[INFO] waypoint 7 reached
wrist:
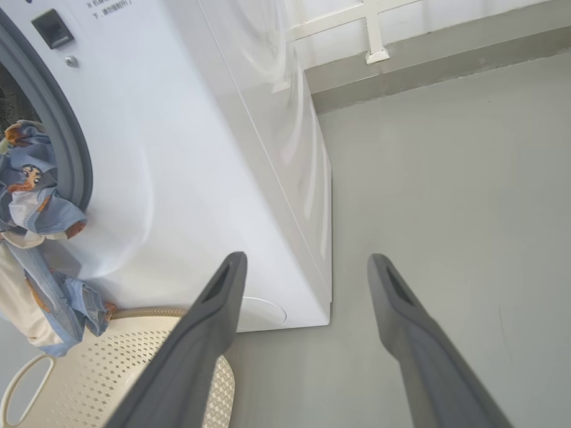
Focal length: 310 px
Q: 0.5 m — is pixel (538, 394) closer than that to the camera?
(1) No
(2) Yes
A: 2
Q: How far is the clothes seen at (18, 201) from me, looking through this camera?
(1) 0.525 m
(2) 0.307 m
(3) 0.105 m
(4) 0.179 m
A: 2
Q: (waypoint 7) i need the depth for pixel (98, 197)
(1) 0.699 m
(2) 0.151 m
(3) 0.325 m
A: 3
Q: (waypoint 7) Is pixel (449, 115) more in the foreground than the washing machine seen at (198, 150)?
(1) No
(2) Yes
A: 1
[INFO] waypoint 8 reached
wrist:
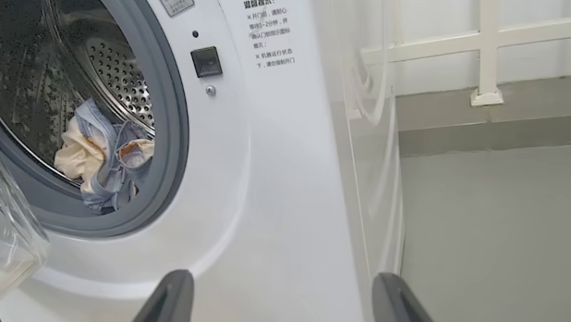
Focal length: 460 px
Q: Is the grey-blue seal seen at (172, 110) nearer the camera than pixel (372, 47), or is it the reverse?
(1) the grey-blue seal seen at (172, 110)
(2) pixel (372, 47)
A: 1
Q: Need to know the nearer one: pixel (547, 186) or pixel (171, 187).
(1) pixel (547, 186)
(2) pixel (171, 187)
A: 2
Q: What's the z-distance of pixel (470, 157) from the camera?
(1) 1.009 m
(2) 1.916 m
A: 1
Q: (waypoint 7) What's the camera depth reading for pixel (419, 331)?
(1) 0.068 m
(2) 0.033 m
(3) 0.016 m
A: 1
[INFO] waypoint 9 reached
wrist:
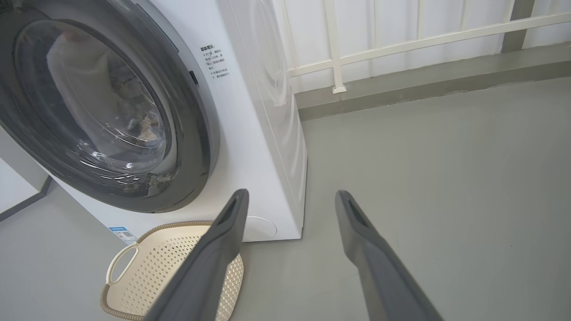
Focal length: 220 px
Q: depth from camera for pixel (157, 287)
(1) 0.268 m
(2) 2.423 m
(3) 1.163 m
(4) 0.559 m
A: 4
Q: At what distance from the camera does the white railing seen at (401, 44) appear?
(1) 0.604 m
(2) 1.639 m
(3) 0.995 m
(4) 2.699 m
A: 3
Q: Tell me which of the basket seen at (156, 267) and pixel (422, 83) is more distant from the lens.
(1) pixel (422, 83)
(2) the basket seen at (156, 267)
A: 1
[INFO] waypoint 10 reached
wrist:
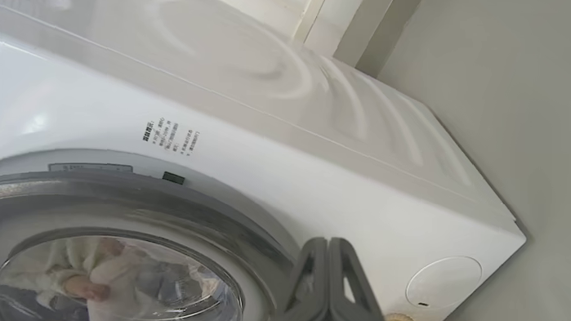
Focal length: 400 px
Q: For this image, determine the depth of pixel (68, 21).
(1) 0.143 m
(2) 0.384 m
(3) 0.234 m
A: 2
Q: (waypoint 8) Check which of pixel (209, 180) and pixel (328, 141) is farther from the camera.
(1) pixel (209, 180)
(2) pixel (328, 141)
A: 1
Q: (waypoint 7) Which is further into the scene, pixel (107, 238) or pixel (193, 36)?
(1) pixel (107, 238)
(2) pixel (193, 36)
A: 1
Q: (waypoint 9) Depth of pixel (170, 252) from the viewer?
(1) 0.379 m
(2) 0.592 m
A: 2
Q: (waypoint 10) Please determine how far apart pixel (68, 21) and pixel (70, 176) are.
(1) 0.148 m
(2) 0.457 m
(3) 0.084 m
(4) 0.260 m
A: 1
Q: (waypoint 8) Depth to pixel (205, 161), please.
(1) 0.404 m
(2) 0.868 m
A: 1
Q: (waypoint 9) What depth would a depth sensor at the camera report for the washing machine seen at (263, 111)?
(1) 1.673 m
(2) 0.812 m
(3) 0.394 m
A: 3
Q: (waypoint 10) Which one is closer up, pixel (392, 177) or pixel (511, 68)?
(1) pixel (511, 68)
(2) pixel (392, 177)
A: 2
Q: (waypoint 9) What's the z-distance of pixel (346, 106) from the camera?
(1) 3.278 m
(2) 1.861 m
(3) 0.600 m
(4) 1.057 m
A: 4
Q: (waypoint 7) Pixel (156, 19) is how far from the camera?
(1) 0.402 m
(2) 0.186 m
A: 2
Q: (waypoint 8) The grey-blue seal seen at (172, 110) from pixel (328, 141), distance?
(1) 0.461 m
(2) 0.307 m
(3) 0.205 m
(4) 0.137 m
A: 4
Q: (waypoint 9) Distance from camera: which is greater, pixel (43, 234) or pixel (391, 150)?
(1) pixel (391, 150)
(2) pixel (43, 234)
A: 2
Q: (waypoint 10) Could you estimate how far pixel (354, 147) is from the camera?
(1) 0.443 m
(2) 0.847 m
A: 1
